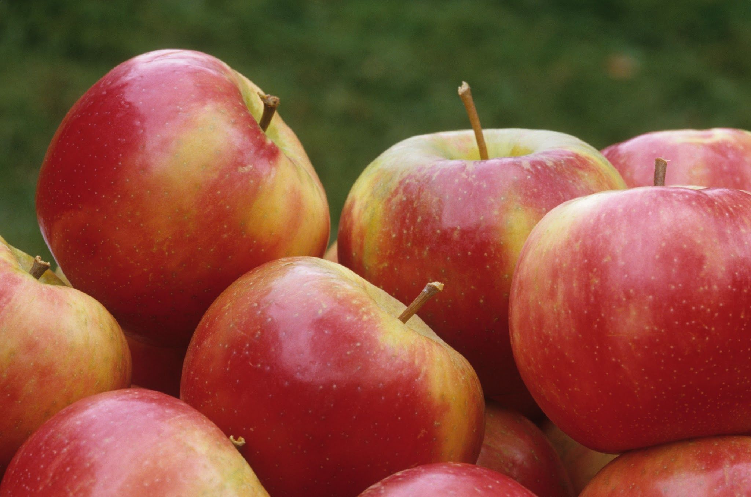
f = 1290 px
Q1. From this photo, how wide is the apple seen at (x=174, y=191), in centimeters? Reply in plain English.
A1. The real width of the apple seen at (x=174, y=191) is roughly 6.7 cm.

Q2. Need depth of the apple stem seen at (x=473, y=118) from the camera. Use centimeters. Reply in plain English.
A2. In camera coordinates, the apple stem seen at (x=473, y=118) has a depth of 36.3 cm.

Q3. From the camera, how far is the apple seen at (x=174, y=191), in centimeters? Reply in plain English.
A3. Looking through the camera, the apple seen at (x=174, y=191) is about 32.0 cm away.

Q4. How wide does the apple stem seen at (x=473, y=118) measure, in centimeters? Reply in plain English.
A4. Side to side, the width of the apple stem seen at (x=473, y=118) is about 0.3 cm.

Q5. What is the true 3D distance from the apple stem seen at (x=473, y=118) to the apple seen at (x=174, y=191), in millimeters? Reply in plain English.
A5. The apple seen at (x=174, y=191) lies at a distance from the apple stem seen at (x=473, y=118) of about 91 mm.

